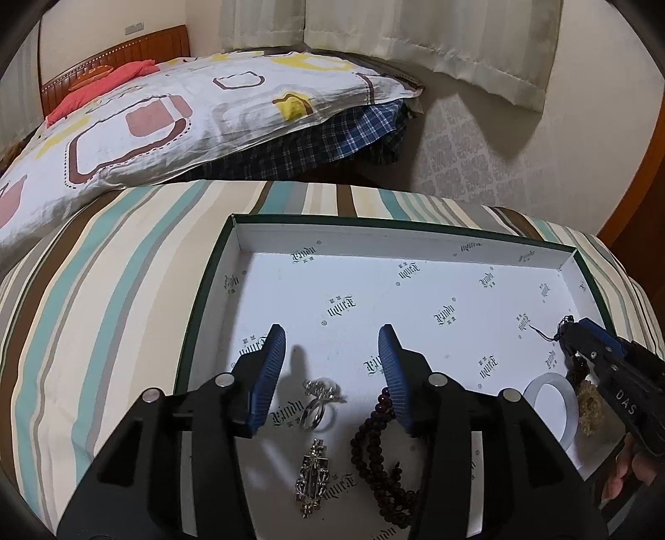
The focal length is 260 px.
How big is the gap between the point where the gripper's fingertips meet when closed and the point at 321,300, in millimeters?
36

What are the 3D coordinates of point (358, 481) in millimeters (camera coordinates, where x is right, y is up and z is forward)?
(13, -108, 96)

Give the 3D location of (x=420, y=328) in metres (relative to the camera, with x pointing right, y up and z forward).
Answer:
(0.057, -0.039, 0.155)

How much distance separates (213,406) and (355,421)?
0.275 ft

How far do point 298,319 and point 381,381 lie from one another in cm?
6.2

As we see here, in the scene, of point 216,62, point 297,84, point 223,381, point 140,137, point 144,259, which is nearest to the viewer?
point 223,381

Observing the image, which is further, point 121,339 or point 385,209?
point 385,209

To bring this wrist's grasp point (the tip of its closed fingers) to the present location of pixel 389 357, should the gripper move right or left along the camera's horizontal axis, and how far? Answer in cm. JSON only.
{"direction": "right", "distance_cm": 2.3}

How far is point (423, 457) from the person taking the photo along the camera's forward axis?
0.342 ft

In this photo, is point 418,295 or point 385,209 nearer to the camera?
point 418,295

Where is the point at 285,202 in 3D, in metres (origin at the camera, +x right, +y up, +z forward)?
(-0.048, 0.067, 0.252)

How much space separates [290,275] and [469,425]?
14.2 centimetres

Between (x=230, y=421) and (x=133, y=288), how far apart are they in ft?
0.514

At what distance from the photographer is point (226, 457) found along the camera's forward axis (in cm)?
4.5

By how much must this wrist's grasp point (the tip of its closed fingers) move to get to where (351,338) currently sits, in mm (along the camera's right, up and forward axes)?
(12, -7, 18)

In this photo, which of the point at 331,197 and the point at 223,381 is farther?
the point at 331,197

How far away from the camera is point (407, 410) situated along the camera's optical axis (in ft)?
0.221

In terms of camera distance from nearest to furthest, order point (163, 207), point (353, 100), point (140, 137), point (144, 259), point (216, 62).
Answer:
point (144, 259) < point (163, 207) < point (140, 137) < point (353, 100) < point (216, 62)

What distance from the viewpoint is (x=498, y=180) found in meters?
0.644

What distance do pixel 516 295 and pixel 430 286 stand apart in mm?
87

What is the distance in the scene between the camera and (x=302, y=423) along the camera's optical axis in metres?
0.115

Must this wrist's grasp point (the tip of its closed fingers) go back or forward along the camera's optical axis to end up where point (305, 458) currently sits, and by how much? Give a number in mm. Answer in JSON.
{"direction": "back", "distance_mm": 30}

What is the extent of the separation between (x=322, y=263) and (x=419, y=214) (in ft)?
0.442

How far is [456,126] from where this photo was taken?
25.28 inches

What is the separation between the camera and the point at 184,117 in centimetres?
35.2

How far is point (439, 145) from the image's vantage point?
730mm

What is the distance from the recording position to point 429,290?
0.570 ft
